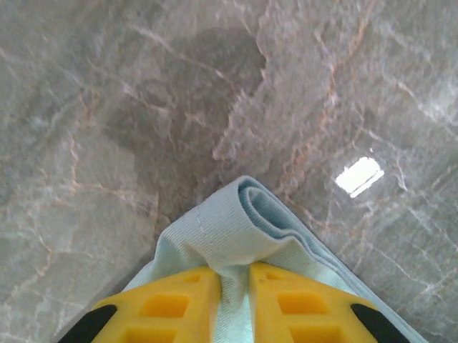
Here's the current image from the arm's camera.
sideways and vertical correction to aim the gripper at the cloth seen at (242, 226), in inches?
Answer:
Right 0.1 inches and up 1.0 inches
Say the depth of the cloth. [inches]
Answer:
3.0 inches
